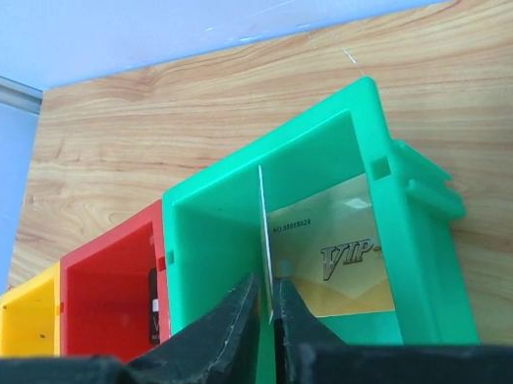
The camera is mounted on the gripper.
the tan credit card depth along approach from the jaw tips: 1.7 in
the tan credit card lateral side vs the fingertips: Right
